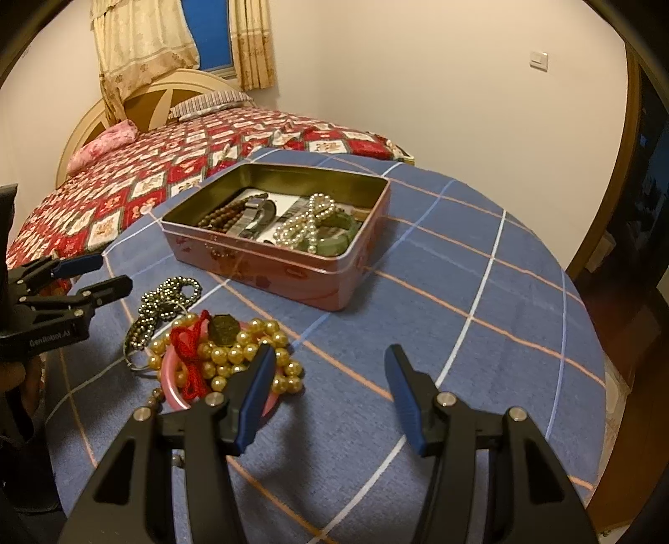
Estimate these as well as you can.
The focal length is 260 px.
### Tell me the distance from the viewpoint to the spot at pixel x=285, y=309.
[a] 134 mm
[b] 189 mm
b

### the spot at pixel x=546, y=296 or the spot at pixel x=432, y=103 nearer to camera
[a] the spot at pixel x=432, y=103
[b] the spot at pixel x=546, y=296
b

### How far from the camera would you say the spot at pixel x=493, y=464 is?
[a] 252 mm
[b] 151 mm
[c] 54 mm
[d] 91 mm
c

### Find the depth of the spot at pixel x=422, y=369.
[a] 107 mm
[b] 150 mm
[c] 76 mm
b

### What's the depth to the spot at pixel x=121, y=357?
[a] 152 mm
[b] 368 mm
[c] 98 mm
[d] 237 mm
a

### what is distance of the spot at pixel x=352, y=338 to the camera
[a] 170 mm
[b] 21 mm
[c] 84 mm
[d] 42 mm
a

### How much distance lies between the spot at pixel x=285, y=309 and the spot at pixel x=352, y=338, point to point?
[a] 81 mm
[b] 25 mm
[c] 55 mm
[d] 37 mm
c

